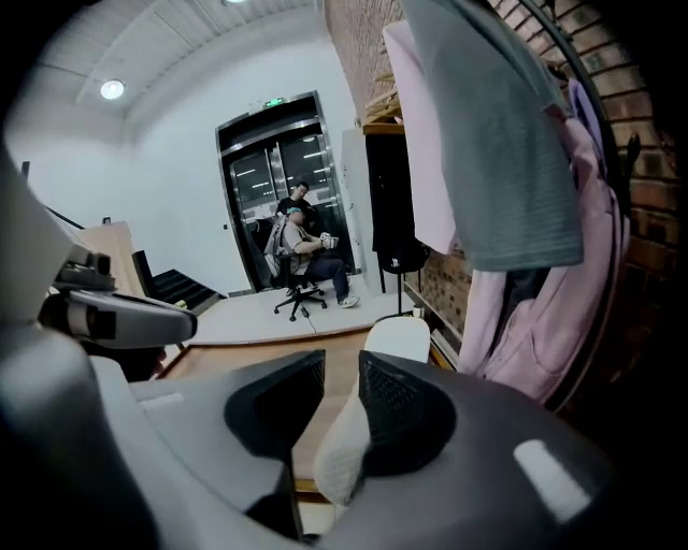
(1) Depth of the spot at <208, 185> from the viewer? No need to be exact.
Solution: 2.3 meters
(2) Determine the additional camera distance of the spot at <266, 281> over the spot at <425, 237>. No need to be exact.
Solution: 2.8 meters
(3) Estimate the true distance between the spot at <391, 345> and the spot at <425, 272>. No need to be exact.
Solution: 1.2 meters
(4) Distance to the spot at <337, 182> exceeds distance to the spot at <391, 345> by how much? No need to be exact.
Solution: 2.1 meters
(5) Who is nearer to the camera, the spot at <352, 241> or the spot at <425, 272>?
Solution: The spot at <425, 272>
